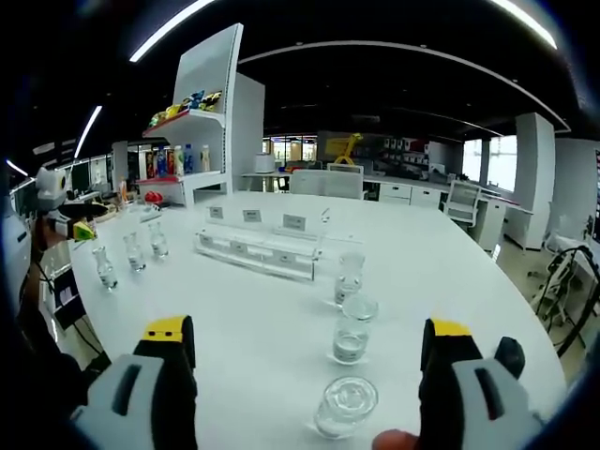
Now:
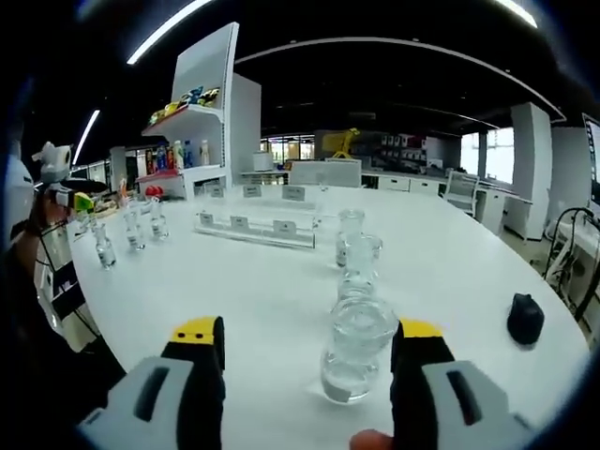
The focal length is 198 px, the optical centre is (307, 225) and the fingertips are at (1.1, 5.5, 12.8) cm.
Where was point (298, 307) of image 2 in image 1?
[297, 346]
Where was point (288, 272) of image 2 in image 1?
[287, 307]
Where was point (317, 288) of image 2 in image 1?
[314, 325]
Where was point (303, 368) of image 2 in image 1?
[299, 407]
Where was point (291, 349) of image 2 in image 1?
[289, 388]
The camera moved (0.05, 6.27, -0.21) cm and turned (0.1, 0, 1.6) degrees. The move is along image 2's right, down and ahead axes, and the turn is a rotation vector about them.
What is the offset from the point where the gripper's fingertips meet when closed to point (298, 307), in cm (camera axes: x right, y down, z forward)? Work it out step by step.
In image 1: (297, 346)
Lens distortion: too large to triangulate
Estimated depth ~ 23.5 cm
Right of the camera ~ -1.2 cm
Down from the camera ~ 10.3 cm
From the fingertips = (right, down, depth) - fingertips = (-1.2, 10.3, 23.5) - (1.1, 5.5, 12.8) = (-2.3, 4.8, 10.7) cm
Between the fingers? no
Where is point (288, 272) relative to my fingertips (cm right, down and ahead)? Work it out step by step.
In image 1: (287, 307)
Lens distortion: too large to triangulate
Estimated depth ~ 31.2 cm
Right of the camera ~ -3.2 cm
Down from the camera ~ 7.5 cm
From the fingertips = (right, down, depth) - fingertips = (-3.2, 7.5, 31.2) - (1.1, 5.5, 12.8) = (-4.3, 2.0, 18.4) cm
Between the fingers? no
